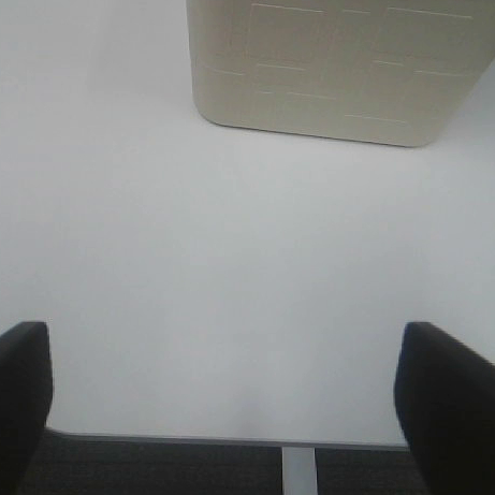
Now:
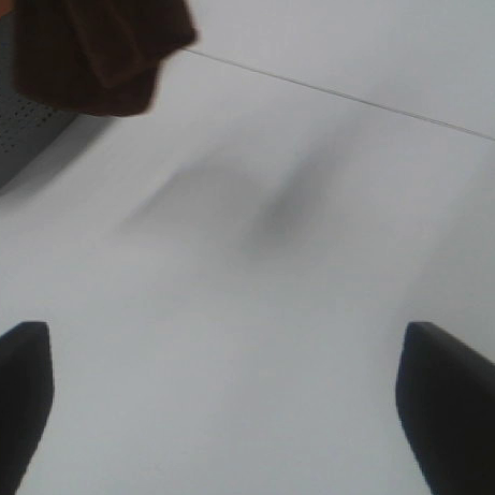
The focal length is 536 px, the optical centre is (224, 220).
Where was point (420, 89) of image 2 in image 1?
out of view
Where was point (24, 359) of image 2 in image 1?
on the gripper
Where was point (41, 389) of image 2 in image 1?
on the gripper
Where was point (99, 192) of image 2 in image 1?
out of view
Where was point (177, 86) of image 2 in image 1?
out of view
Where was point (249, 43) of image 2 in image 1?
out of view
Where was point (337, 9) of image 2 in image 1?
out of view
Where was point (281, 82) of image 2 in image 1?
out of view
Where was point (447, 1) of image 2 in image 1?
out of view
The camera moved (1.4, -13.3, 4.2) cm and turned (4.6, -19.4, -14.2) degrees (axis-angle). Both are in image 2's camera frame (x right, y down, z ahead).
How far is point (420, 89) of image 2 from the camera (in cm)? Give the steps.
In image 1: out of view, so can't triangulate
Estimated depth: about 56.0 cm
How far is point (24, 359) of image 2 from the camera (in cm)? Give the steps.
In image 1: it moves with the camera, so can't triangulate
Estimated depth: about 10.4 cm
